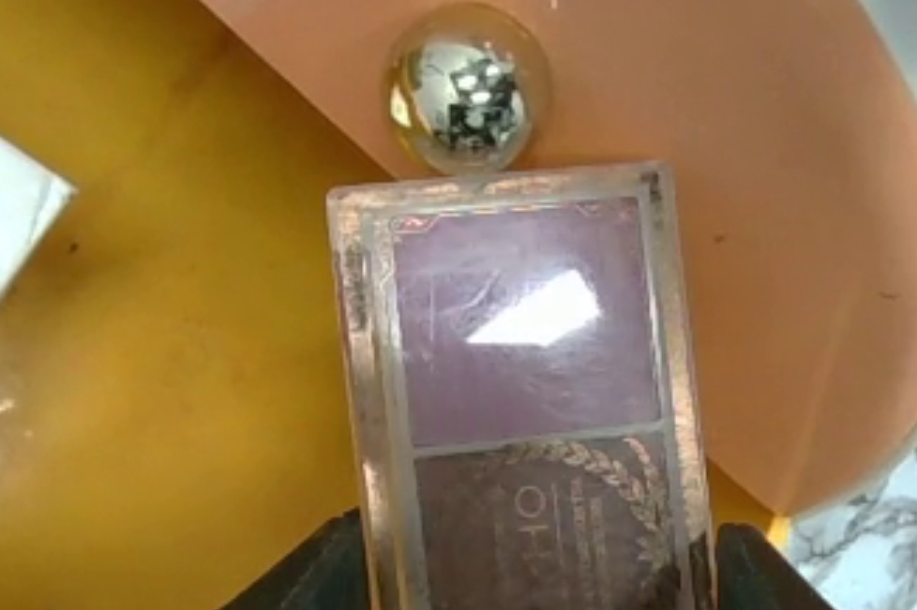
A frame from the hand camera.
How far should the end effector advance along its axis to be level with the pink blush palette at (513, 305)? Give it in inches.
1.0

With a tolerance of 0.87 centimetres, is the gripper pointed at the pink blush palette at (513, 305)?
No.

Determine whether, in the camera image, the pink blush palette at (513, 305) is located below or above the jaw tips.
Above.

